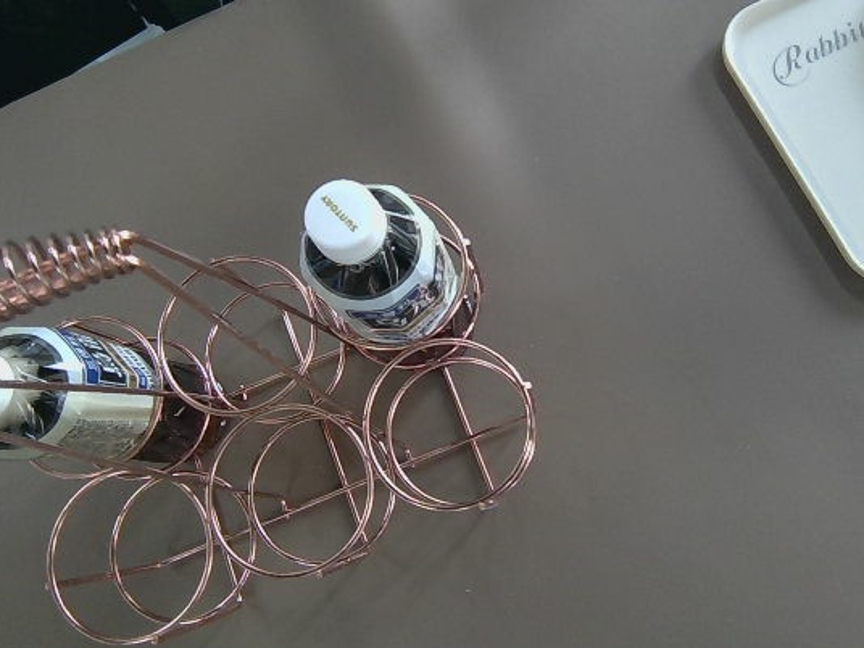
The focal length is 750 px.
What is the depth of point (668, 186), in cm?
51.0
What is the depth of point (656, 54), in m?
0.531
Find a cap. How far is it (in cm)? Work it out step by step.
Pixel: (344, 218)
Endpoints: (318, 189), (373, 255)
Span in the image = √((373 - 318)² + (255 - 189)²) = 86 px
Actual span ≈ 3.4 cm
Distance = focal length · actual span / span in the image = 750 · 3.4 / 86 = 29.7 cm
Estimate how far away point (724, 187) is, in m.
0.507
